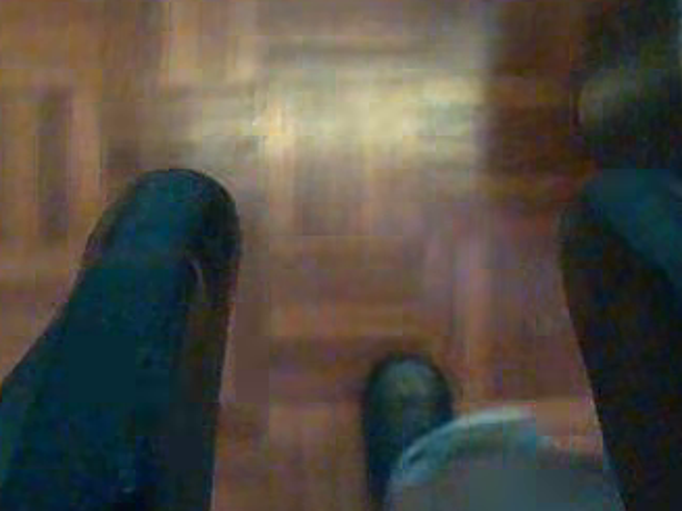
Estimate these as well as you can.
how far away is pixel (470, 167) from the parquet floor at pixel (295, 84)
around 14.5 cm
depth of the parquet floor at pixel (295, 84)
around 62.8 cm
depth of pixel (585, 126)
around 60.9 cm
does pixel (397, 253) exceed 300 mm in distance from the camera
yes
